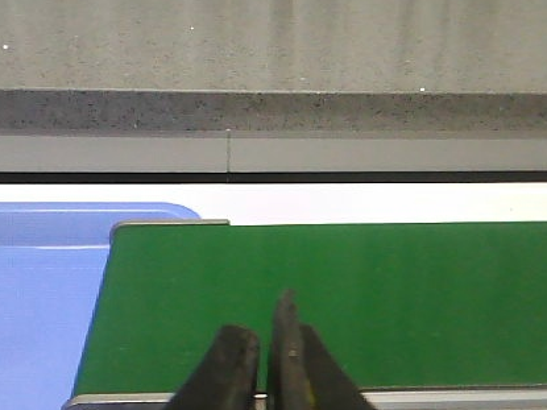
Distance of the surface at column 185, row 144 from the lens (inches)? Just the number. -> 24
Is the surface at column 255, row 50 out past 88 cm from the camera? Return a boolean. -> False
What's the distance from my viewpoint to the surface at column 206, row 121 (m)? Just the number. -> 0.59
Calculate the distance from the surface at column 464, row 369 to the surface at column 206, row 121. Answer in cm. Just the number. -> 35
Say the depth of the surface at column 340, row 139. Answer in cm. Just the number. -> 61
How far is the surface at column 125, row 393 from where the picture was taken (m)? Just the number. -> 0.31
